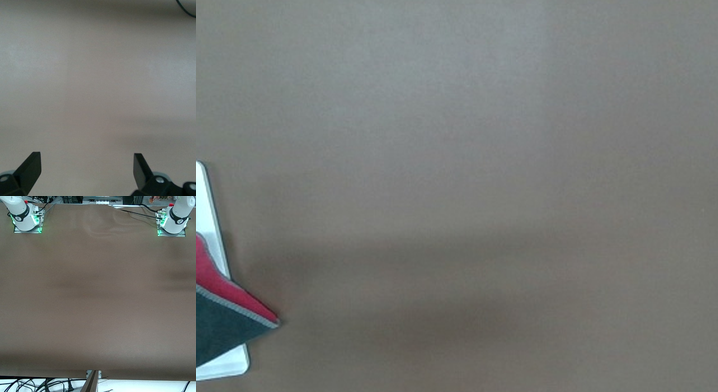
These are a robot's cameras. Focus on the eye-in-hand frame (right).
[INFO] the surface at <211, 136> depth (from camera): 50.6 cm.
[INFO] spatial distance the surface at <292, 263> to the surface at <227, 9>: 25.7 cm.
[INFO] the surface at <292, 263> depth estimate: 52.8 cm.
